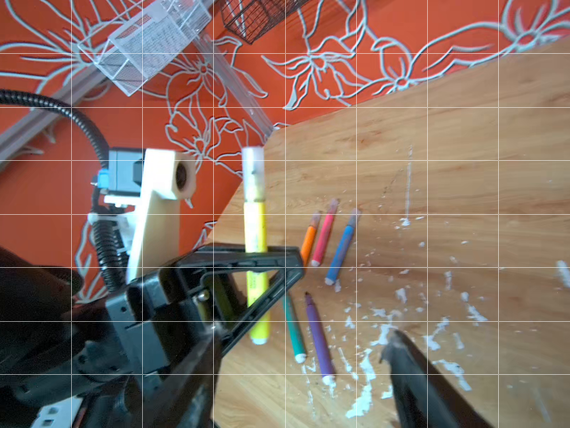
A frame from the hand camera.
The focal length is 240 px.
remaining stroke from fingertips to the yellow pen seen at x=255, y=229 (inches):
3.2
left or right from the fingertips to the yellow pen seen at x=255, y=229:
left
